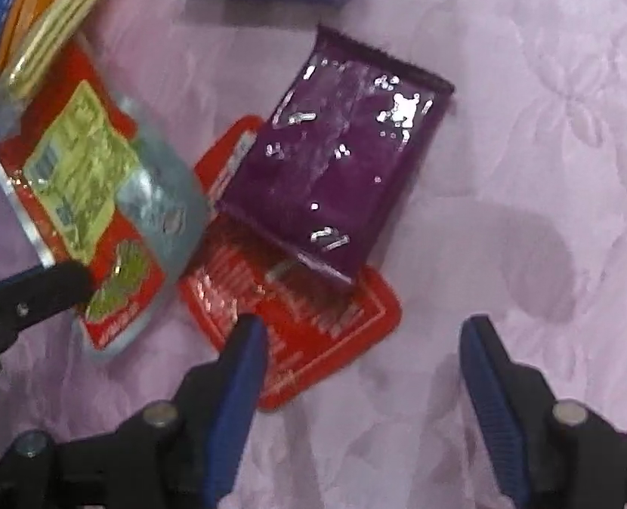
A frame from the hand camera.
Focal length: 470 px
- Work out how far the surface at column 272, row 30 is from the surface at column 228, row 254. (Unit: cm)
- 8.9 cm
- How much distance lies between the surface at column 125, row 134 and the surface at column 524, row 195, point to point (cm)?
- 15.6 cm
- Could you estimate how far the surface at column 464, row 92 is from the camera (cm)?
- 14.1 cm
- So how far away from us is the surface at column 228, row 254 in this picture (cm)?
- 15.9 cm
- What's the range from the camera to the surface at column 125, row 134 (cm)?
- 18.0 cm
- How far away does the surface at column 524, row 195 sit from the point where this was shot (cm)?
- 13.2 cm
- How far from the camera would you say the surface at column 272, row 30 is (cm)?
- 16.7 cm
